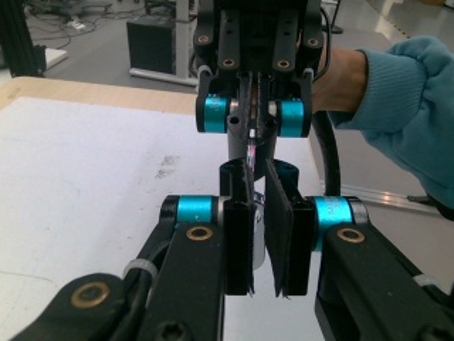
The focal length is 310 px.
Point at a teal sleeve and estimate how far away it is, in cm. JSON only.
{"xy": [439, 117], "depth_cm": 25.0}
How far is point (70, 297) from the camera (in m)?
0.05
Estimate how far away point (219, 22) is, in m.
0.16
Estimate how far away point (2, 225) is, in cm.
32.5
